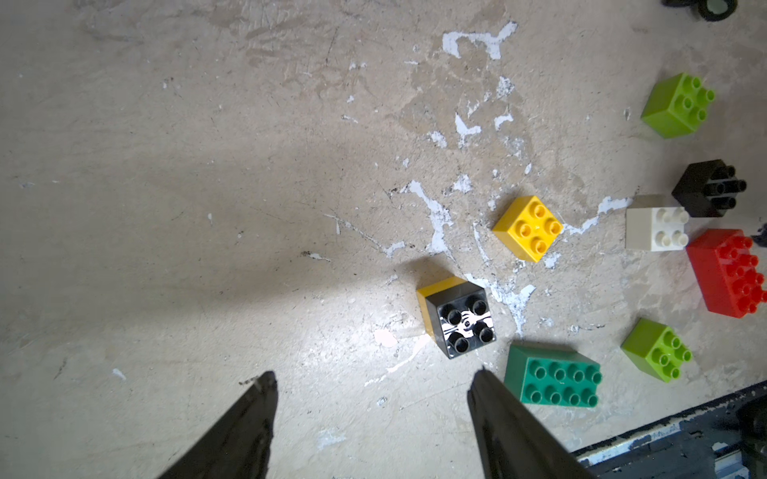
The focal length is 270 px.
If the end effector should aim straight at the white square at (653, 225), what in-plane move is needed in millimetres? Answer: Right by 212mm and up by 1mm.
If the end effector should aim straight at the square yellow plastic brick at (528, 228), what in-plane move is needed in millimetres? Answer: Right by 101mm and up by 9mm.
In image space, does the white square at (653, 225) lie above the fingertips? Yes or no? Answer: Yes.
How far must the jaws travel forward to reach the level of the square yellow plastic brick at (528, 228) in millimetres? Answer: 103mm.
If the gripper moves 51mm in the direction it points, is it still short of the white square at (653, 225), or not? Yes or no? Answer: Yes.
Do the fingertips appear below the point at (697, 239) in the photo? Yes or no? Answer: Yes.
